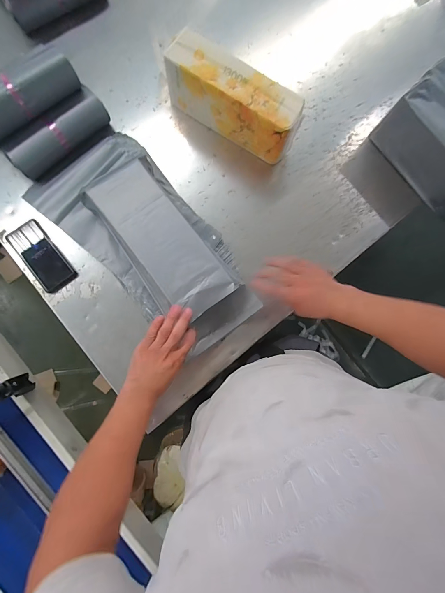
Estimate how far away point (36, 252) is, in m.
0.639
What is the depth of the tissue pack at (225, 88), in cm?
66.8
